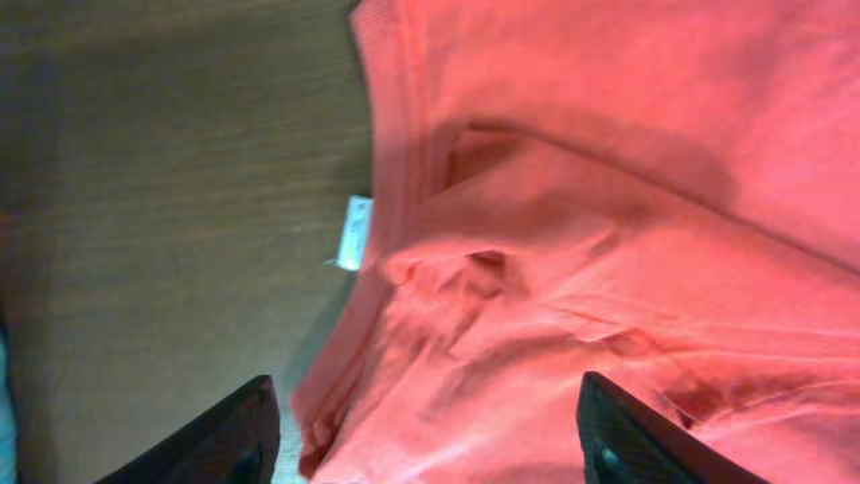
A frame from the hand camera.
How much do the fingers need to go left or right to get in line with the fabric seen at (616,229), in m? Answer in JSON. Positive means left.
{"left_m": -0.075}
Is the fingertip distance to the small white tag shorter than 0.23 metres? Answer in JSON.
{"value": true}
What's the z-distance of the fabric seen at (616,229) from the camera, in m? Answer in JSON.
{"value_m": 0.175}
